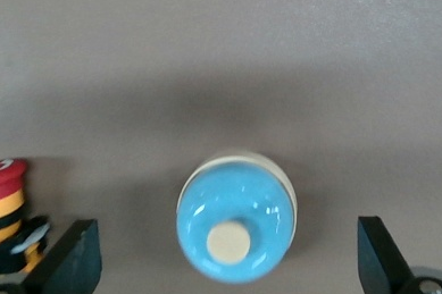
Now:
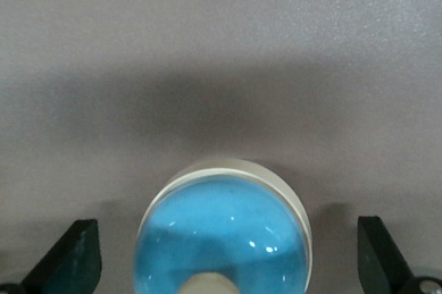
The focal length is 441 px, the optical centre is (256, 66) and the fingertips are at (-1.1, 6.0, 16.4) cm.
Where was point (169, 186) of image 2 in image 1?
[199, 170]
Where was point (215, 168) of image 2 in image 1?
[231, 156]
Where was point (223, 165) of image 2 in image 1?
[237, 154]
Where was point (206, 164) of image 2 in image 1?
[224, 153]
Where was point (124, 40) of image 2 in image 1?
[159, 54]
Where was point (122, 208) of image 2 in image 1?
[167, 184]
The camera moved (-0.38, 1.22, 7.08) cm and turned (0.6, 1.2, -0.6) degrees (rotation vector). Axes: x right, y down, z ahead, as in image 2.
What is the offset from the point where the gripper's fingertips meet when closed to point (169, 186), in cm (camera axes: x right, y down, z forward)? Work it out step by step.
Same point in image 1: (199, 170)
Lens distortion: small
Without the rotation = (199, 170) rotated by (-0.6, -1.2, 0.6) degrees = (188, 175)
Shift in x = 188 − 169 = 19 px
Pixels from centre = 188 − 256 = -68 px
Depth = (focal length × move right − pixels from centre × move ahead) / shift = (441 × (-0.38) − (-68) × 7.08) / 19 = (-167.58 − (-481.44)) / 19 = 313.86 / 19 = 16.5 cm
Right of the camera = (x − centre x) × depth / focal length = (169 − 256) × 16.5 / 441 = -3.3 cm
Down from the camera = (y − centre y) × depth / focal length = (186 − 66) × 16.5 / 441 = 4.5 cm
Offset = (right, down, depth) − fingertips = (-3.3, 4.5, 16.5) − (-1.1, 6.0, 16.4) = (-2.2, -1.5, 0.1) cm
Between the fingers? maybe
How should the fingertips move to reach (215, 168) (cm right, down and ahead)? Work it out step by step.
Same point in image 1: (231, 156)
Lens distortion: small
Without the rotation = (231, 156) rotated by (-0.6, -1.2, 0.6) degrees = (221, 161)
Shift in y = 161 − 168 = -7 px, too small to triangulate
Estimated depth ≈ 15.7 cm
Right of the camera = (x − centre x) × depth / focal length = (215 − 256) × 15.7 / 441 = -1.5 cm
Down from the camera = (y − centre y) × depth / focal length = (168 − 66) × 15.7 / 441 = 3.6 cm
Offset = (right, down, depth) − fingertips = (-1.5, 3.6, 15.7) − (-1.1, 6.0, 16.4) = (-0.4, -2.4, -0.7) cm
Between the fingers? no
